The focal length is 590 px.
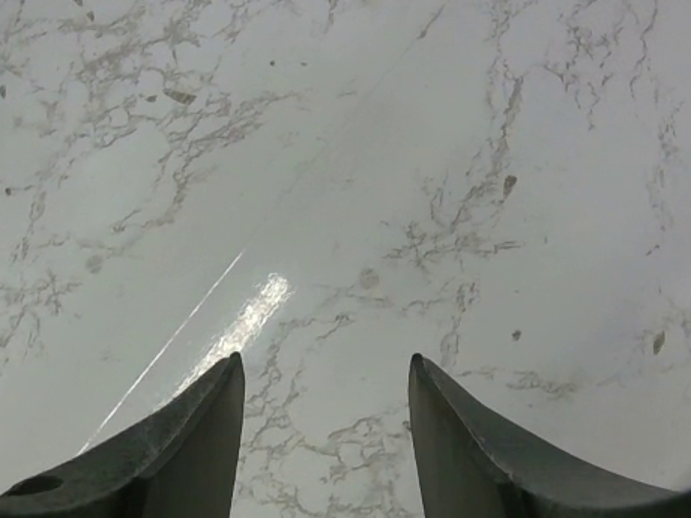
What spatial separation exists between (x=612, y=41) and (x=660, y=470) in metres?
0.266

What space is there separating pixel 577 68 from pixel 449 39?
0.085m

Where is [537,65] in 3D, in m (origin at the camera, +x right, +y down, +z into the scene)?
(0.124, -0.125, 0.390)

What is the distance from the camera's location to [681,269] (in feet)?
1.144

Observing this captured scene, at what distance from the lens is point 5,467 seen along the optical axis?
38.6 cm

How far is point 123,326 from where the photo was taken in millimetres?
395

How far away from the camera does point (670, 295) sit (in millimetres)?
346

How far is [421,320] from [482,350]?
0.041 m

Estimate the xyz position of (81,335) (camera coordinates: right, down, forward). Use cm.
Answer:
(-18.3, 5.3, 39.8)

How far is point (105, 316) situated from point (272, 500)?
6.66 inches

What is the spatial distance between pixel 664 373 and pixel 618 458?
2.22 inches

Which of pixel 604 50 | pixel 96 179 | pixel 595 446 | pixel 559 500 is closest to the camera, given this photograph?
pixel 559 500

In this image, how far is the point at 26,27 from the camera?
46.2cm

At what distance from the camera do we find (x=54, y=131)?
0.437 m

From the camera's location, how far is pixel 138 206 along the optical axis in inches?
16.25

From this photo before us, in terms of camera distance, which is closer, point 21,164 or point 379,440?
point 379,440

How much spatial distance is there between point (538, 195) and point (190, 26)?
0.278m

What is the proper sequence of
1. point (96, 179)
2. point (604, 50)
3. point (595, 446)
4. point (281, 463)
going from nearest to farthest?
point (595, 446) < point (281, 463) < point (604, 50) < point (96, 179)

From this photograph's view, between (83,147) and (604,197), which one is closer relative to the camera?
(604,197)

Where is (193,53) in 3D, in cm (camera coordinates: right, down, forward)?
(-11.1, -14.9, 43.3)

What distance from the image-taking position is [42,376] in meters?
0.396

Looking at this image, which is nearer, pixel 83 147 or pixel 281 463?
pixel 281 463

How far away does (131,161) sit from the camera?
1.383 feet
